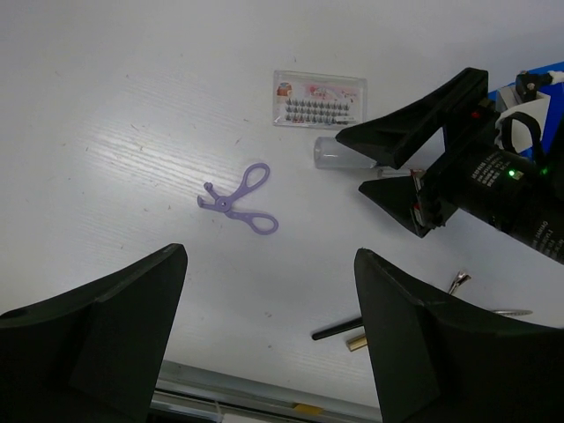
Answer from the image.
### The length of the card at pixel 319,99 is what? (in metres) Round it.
0.12 metres end to end.

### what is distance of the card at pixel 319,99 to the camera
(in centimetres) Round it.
43 centimetres, roughly.

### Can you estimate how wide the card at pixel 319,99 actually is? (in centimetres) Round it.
About 7 centimetres, judging by the image.

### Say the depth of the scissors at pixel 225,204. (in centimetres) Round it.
I'd estimate 40 centimetres.

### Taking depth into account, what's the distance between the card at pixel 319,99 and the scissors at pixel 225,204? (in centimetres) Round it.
Around 17 centimetres, point to point.

